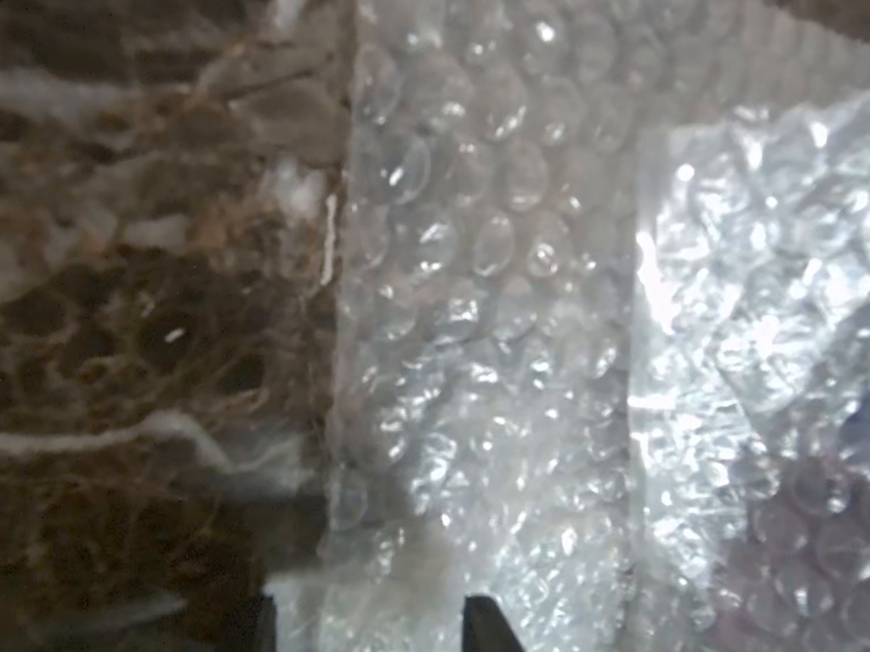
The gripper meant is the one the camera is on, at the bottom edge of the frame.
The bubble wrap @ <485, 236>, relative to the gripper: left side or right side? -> right
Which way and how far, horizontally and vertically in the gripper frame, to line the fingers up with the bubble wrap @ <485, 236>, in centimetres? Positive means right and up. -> 2.0, 5.4
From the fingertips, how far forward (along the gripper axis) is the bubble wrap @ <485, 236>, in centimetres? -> 2.8
